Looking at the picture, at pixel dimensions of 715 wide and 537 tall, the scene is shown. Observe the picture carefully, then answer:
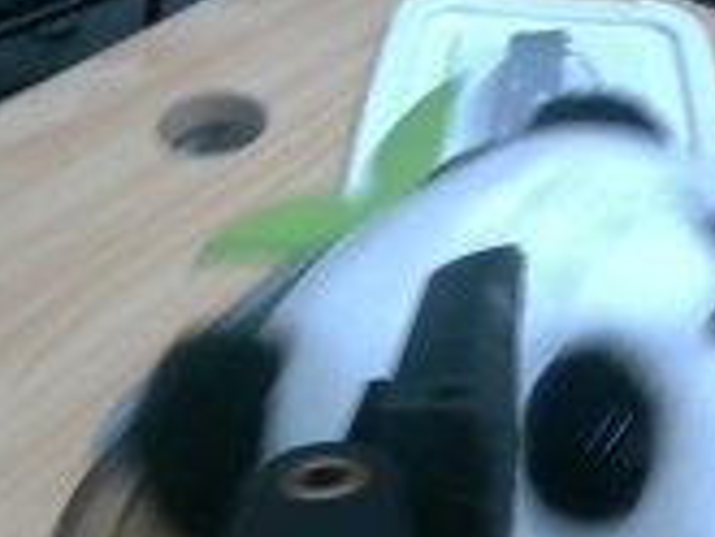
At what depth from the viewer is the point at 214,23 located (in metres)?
0.53

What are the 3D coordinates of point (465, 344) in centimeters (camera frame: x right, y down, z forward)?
(1.0, 0.7, 8.6)

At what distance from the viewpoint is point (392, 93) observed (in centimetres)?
45.7

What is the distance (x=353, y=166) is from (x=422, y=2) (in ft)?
0.42

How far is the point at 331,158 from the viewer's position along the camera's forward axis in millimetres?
442

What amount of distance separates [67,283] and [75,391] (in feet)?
0.18

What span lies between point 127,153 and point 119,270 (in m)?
0.07

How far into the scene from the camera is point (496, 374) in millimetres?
80

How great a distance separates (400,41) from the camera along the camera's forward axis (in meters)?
0.49

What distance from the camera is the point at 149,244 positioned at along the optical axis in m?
0.41

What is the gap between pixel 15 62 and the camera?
1.63m

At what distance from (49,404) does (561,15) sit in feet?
1.05

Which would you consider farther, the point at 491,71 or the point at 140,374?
the point at 491,71

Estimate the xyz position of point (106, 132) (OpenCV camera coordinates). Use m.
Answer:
(-0.111, -0.062, 0.465)

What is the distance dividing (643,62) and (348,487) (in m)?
0.44

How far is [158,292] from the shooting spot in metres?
0.39

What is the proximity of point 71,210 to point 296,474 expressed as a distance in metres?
0.37

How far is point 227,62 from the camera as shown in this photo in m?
0.50

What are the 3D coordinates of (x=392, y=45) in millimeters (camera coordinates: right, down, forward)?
(20, -112, 484)
